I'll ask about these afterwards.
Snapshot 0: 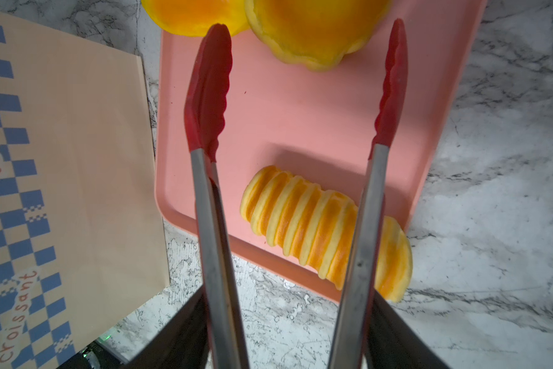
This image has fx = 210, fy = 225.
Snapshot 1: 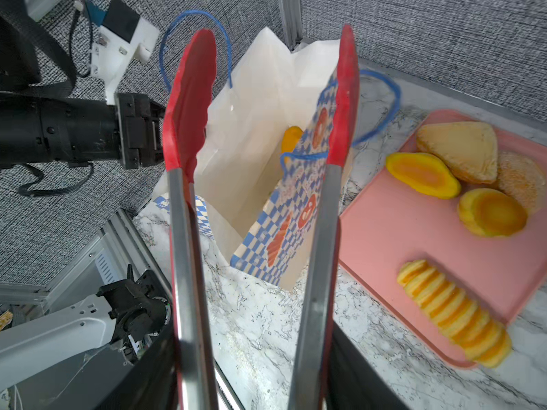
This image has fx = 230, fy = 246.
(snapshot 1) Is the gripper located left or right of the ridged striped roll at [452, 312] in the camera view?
left

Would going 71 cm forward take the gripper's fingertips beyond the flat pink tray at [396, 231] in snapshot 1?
yes

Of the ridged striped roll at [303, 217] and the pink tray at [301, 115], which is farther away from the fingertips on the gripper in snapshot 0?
the pink tray

